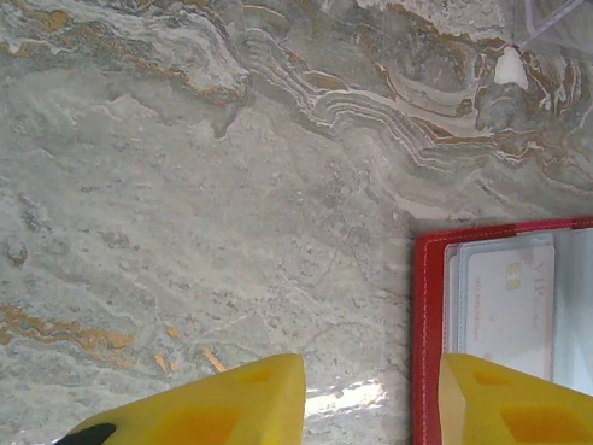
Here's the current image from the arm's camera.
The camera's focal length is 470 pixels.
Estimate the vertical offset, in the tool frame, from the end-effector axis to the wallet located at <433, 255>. The TCP, moving up or down in the end effector's frame to center on the wallet located at <433, 255>, needs to go 2.8 centimeters down.
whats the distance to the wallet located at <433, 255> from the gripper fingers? From the end effector fingertips to the wallet located at <433, 255> it is 9.8 centimeters.
